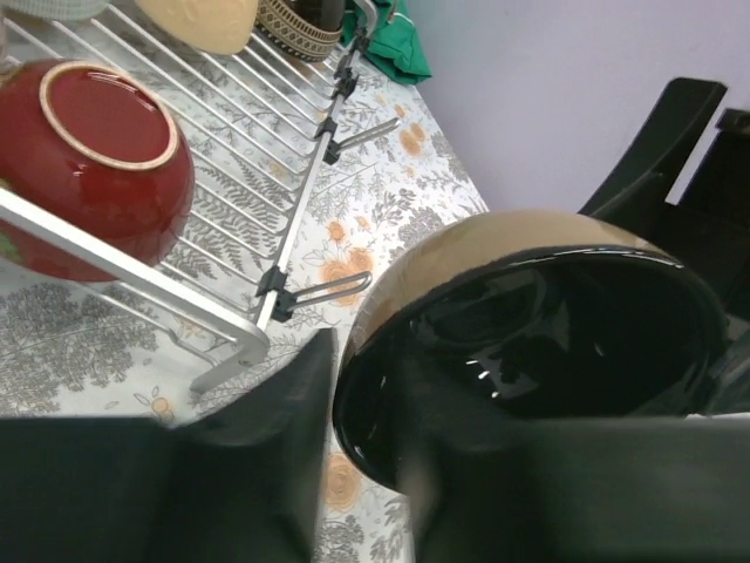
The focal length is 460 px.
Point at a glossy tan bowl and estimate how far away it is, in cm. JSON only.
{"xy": [551, 313], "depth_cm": 15.8}
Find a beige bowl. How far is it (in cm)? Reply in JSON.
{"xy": [215, 26], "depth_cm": 34.3}
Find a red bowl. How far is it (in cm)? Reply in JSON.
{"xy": [95, 151], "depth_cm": 19.8}
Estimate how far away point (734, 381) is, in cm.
12.3
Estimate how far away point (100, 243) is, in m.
0.199
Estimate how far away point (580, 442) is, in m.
0.033
